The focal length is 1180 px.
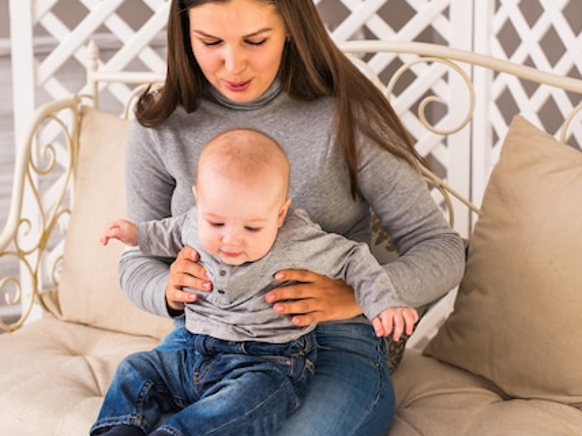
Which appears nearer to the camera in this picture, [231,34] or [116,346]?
[231,34]

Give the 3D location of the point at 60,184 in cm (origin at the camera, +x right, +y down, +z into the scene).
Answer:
(-53, -8, 270)

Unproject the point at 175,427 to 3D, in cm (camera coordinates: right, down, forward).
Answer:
(-16, 28, 160)

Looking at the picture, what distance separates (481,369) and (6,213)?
1664 millimetres

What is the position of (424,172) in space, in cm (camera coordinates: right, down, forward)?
(27, -9, 240)

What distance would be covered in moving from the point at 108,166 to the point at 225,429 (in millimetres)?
907

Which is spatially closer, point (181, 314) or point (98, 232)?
point (181, 314)

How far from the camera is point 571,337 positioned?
1.91 m

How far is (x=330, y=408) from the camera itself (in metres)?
1.71

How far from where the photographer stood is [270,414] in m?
1.65

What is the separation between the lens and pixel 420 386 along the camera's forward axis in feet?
6.66

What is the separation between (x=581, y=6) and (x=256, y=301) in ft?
5.00

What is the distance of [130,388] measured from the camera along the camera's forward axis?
1.70 metres

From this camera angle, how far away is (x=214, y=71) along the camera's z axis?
5.85 ft

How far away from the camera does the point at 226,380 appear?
1.68 metres

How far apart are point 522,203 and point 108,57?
1.53 meters

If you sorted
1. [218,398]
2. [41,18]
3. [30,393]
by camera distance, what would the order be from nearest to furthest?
[218,398], [30,393], [41,18]

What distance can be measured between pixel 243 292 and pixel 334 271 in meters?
0.14

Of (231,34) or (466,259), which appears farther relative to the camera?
(466,259)

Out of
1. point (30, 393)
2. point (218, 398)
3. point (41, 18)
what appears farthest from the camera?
point (41, 18)

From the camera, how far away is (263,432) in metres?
1.64

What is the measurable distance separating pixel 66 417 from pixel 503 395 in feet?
2.42

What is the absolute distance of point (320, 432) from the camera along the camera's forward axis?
1679mm
